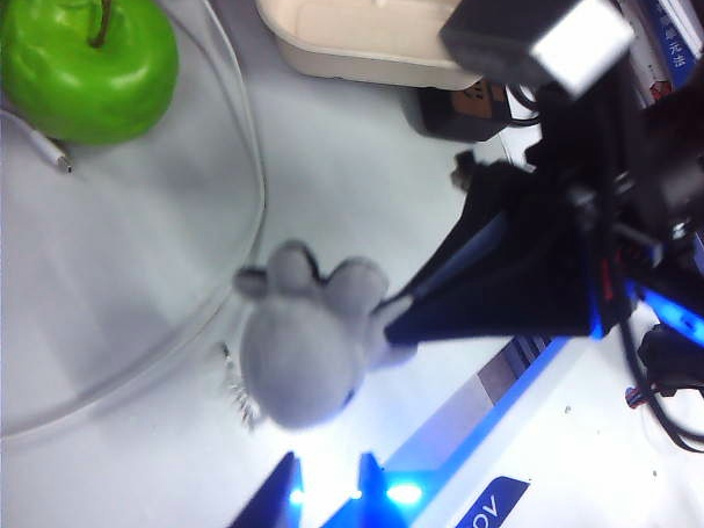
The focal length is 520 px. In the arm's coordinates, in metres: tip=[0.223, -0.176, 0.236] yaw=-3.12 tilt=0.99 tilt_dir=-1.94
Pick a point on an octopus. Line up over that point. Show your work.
Octopus: at (304, 348)
Going straight down, the gripper lands at: (144, 458)
Error right in the picture: about 0.029 m
Error up in the picture: about 0.038 m
Picture right, in the arm's axes = (cos(yaw), sin(yaw)) = (cos(-3.12), sin(-3.12)) = (-1.000, -0.022)
Picture up, in the arm's axes = (-sin(yaw), cos(yaw)) = (0.022, -1.000)
Move = error right * picture right + error up * picture up = 0.029 * (-1.000, -0.022) + 0.038 * (0.022, -1.000) = (-0.028, -0.039) m
New position = tip + move = (0.223, -0.176) + (-0.028, -0.039) = (0.195, -0.215) m
Length of the move = sqrt((-0.028)^2 + (-0.039)^2) = 0.048 m
Lined up to begin with (within 0.02 m)? 0.048 >= 0.02, so no
